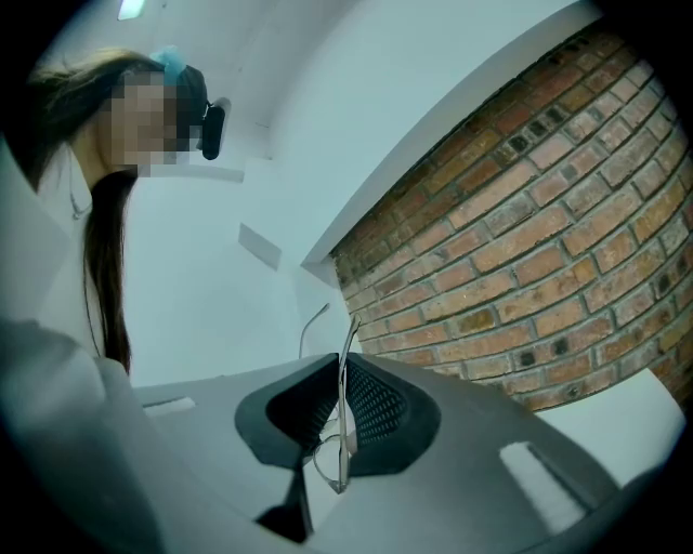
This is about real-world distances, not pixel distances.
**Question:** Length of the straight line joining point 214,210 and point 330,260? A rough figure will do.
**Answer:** 64 centimeters

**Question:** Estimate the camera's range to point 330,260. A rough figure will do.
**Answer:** 76 centimeters

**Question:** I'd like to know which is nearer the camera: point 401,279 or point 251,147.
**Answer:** point 401,279

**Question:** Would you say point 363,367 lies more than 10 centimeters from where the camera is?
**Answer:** no

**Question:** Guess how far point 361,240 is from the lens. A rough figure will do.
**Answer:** 61 centimeters

